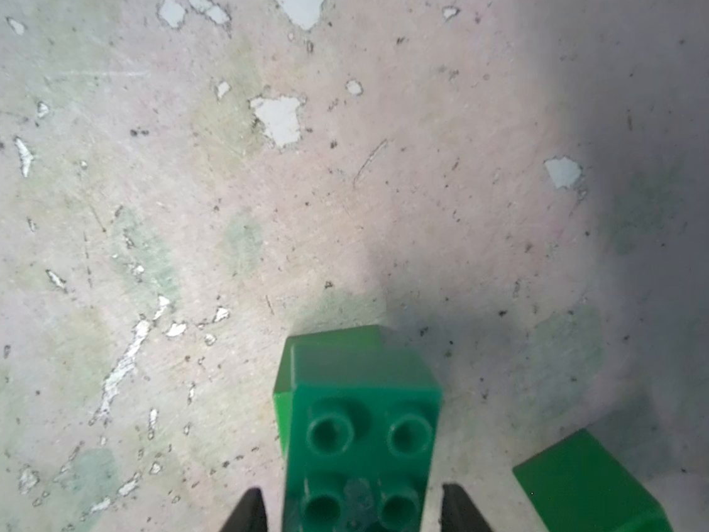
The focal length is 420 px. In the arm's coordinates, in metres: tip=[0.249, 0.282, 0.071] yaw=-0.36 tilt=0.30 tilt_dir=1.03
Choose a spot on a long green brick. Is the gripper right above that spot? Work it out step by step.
Long green brick: at (358, 416)
Where the gripper would land: (345, 503)
Offset right in the image ~ 0.002 m
Offset up in the image ~ 0.026 m
Image right, in the arm's axes = (cos(yaw), sin(yaw)) = (cos(-0.36), sin(-0.36)) = (0.936, -0.352)
Image up, in the arm's axes = (-sin(yaw), cos(yaw)) = (0.352, 0.936)
Move = offset right * image right + offset up * image up = 0.002 * (0.936, -0.352) + 0.026 * (0.352, 0.936) = (0.011, 0.024) m
Goal = tip + move = (0.249, 0.282) + (0.011, 0.024) = (0.260, 0.306) m
Distance to move = sqrt(0.011**2 + 0.024**2) = 0.026 m
Lined up (within 0.02 m)? 0.026 >= 0.02, so no
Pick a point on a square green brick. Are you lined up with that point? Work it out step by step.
Square green brick: at (601, 520)
Where the gripper would land: (345, 503)
Offset right in the image ~ 0.080 m
Offset up in the image ~ -0.029 m
Image right, in the arm's axes = (cos(yaw), sin(yaw)) = (cos(-0.36), sin(-0.36)) = (0.936, -0.352)
Image up, in the arm's axes = (-sin(yaw), cos(yaw)) = (0.352, 0.936)
Move = offset right * image right + offset up * image up = 0.080 * (0.936, -0.352) + (-0.029) * (0.352, 0.936) = (0.065, -0.055) m
Goal = tip + move = (0.249, 0.282) + (0.065, -0.055) = (0.314, 0.227) m
Distance to move = sqrt(0.065**2 + (-0.055)**2) = 0.085 m
Lined up (within 0.02 m)? 0.085 >= 0.02, so no
